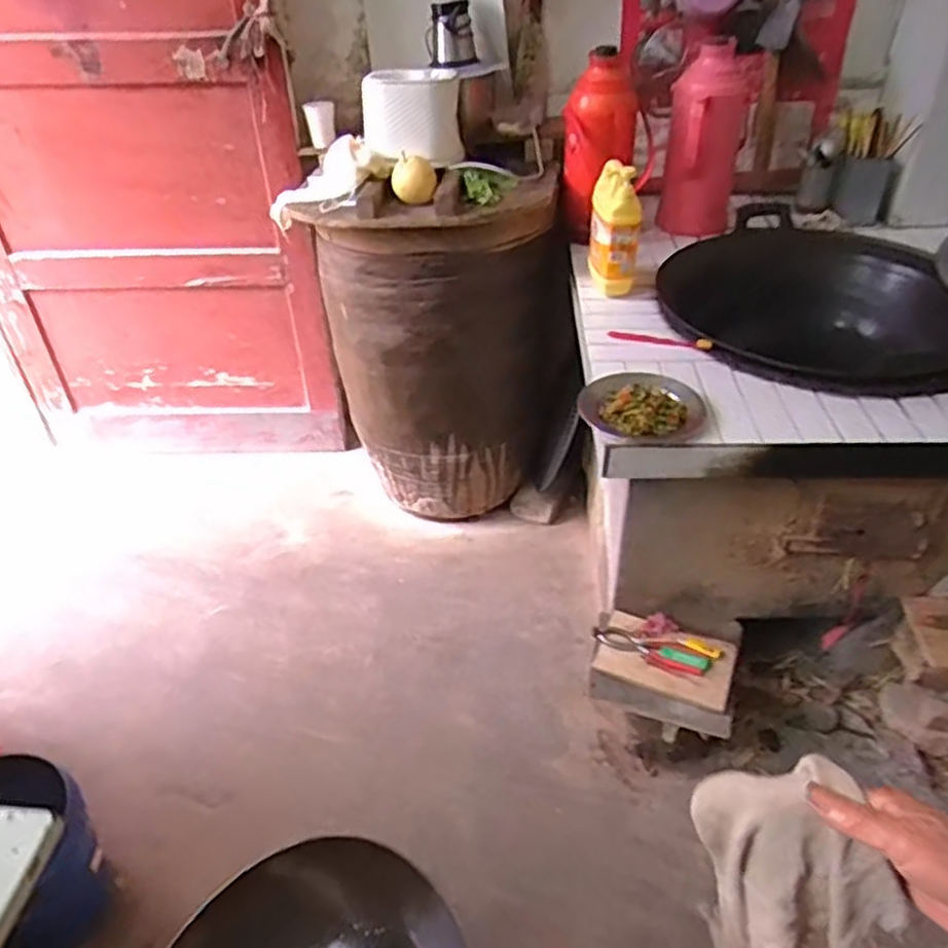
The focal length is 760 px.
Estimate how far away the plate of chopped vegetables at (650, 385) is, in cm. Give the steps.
Opposite edges: (577, 408), (706, 408)
Physical span ~ 19.6 cm
Span in pixels = 706 - 577 = 129 px
Distance from the camera = focal length * physical span / span in pixels = 760 * 19.6 / 129 = 115.5 cm
